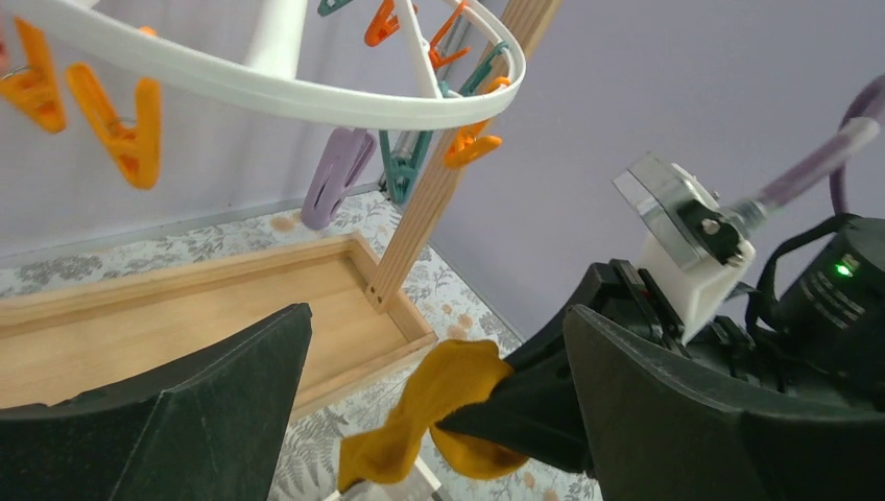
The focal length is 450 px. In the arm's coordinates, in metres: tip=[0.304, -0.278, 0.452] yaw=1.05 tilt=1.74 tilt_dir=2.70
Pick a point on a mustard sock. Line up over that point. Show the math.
Mustard sock: at (459, 373)
Spot straight below the gripper: below the image
Error right in the image ~ 0.050 m
Error up in the image ~ 0.044 m
Image right, in the arm's axes = (cos(yaw), sin(yaw)) = (cos(1.05), sin(1.05)) = (0.498, 0.867)
Image up, in the arm's axes = (-sin(yaw), cos(yaw)) = (-0.867, 0.498)
Move = error right * image right + error up * image up = 0.050 * (0.498, 0.867) + 0.044 * (-0.867, 0.498) = (-0.013, 0.065) m
Target = tip + move = (0.304, -0.278) + (-0.013, 0.065) = (0.291, -0.213) m
Length of the move = sqrt((-0.013)**2 + 0.065**2) = 0.066 m
Lined up to begin with (within 0.02 m)? 0.066 >= 0.02, so no
